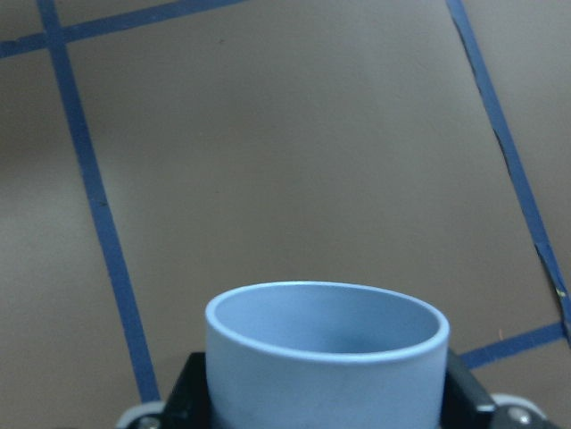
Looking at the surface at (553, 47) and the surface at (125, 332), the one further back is the surface at (553, 47).
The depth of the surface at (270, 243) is 23.3 centimetres.
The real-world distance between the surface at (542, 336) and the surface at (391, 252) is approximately 10.1 centimetres.
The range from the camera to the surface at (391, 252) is 23.8 centimetres.
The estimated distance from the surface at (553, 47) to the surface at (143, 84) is 25.4 centimetres.
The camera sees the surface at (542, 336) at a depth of 24.0 centimetres.
